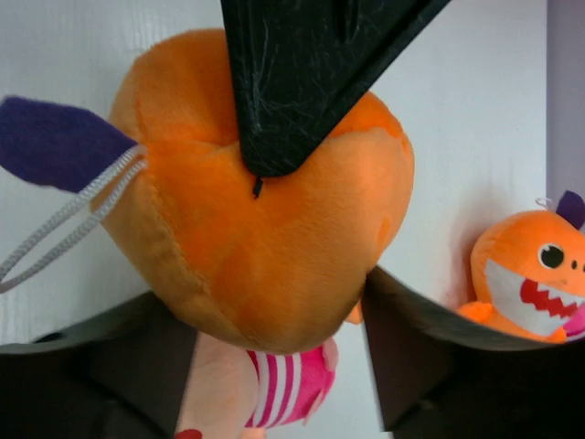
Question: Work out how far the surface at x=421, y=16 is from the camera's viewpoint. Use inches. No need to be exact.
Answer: Close to 3 in.

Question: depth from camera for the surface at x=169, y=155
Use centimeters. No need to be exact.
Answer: 9 cm.

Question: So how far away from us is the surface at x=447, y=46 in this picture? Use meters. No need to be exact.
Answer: Maybe 0.40 m.

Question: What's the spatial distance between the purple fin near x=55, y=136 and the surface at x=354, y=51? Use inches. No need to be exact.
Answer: Roughly 3 in in a straight line.

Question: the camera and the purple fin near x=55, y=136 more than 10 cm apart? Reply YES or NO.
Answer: NO

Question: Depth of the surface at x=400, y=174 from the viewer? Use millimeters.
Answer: Estimated at 110 mm.

